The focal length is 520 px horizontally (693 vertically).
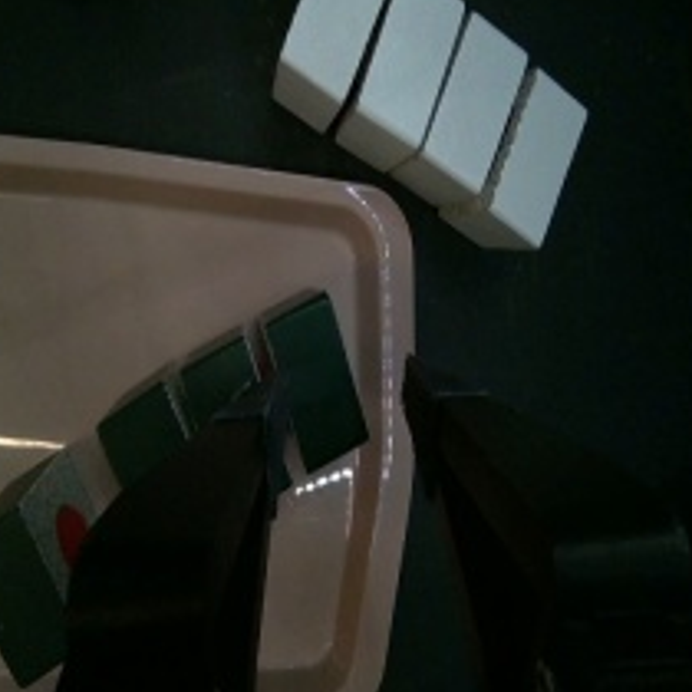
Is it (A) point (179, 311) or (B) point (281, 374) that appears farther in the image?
(A) point (179, 311)

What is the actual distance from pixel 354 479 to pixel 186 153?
0.318 ft

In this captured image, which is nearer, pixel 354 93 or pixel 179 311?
pixel 354 93

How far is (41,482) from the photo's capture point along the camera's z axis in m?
0.14

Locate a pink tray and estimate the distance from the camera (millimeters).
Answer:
[31, 205], 149 millimeters

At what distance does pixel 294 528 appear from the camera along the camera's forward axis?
0.17 metres

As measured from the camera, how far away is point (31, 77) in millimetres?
146

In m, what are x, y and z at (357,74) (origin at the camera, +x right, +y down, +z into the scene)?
(0.003, -0.055, 0.138)

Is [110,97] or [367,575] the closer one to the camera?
[110,97]

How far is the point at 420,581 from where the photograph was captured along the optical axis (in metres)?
0.18

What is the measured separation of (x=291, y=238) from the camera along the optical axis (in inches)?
6.53

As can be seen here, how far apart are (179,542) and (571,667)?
0.184 ft

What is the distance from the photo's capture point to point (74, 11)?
0.485 feet

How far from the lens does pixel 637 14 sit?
189 mm

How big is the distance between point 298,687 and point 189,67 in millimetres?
157

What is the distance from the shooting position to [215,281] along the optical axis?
6.35 inches

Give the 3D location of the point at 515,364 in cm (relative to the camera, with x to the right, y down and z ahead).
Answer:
(6.0, 0.5, 18.7)

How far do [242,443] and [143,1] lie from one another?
113 millimetres
